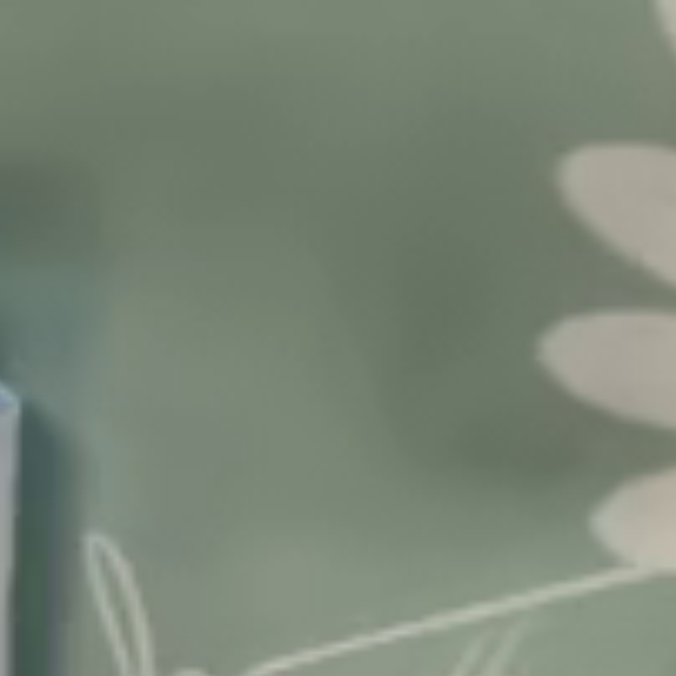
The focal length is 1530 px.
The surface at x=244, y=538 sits 220 millimetres from the camera.
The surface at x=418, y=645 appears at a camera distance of 215 millimetres.
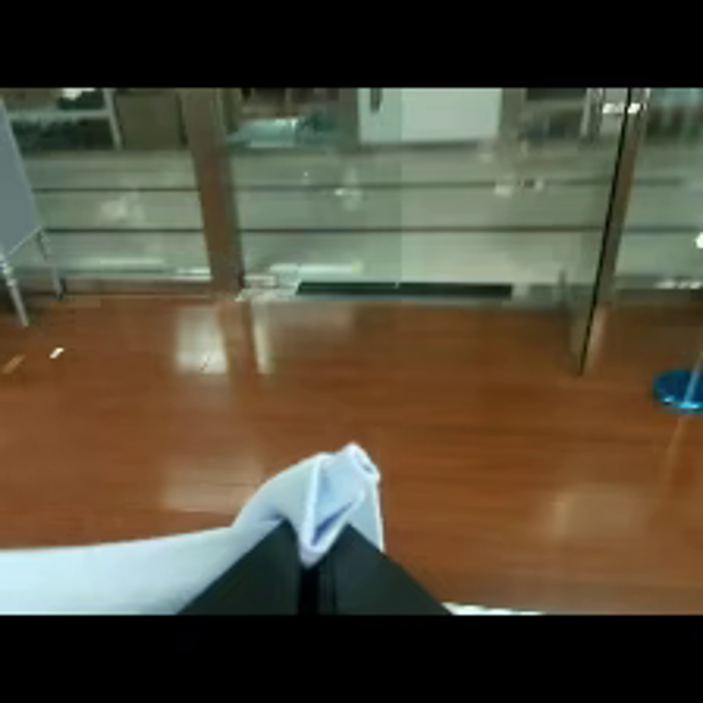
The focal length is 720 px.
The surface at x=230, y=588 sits 145 millimetres from the camera.
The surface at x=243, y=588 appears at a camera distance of 144 millimetres.
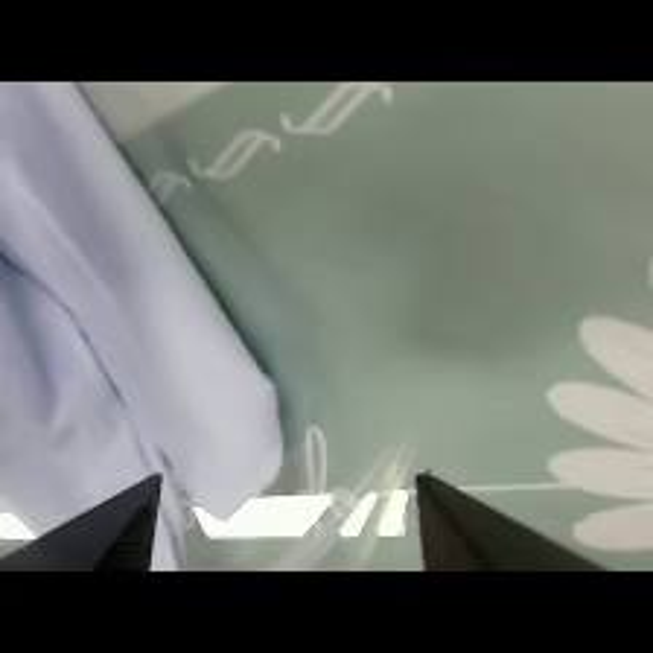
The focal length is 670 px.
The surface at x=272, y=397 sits 235 millimetres from the camera.
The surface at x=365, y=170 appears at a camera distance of 184 millimetres.
